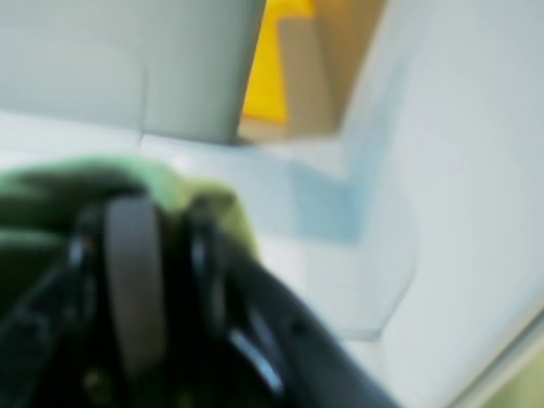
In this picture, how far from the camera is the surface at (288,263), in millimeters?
around 559 mm
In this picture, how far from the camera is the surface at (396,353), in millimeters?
around 483 mm
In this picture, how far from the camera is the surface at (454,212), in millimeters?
around 433 mm
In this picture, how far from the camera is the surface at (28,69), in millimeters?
around 609 mm
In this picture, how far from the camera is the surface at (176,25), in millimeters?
around 593 mm
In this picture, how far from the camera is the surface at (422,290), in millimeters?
around 459 mm
